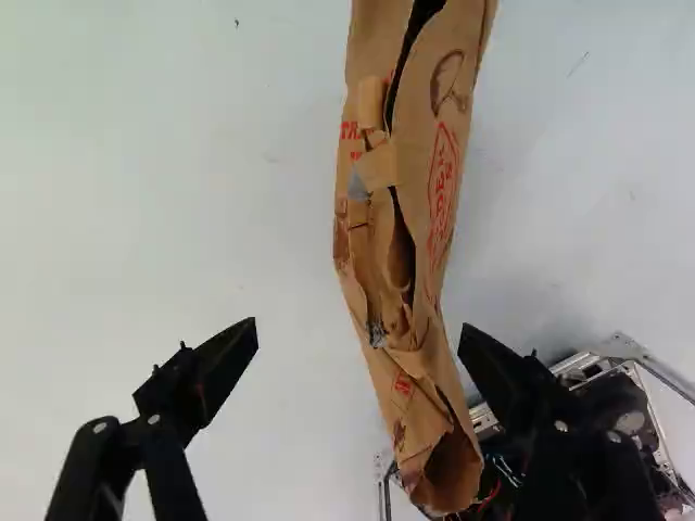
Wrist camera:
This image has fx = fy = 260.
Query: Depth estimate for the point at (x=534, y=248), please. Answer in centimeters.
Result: around 46.3 cm
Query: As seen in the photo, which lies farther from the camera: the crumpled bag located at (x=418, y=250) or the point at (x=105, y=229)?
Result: the point at (x=105, y=229)
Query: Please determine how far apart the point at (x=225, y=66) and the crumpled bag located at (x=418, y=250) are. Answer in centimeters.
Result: around 44.3 cm
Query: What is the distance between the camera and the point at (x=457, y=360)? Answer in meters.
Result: around 0.544 m
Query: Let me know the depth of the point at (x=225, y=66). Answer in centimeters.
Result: around 38.7 cm
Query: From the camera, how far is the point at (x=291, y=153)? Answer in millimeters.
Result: around 426 mm
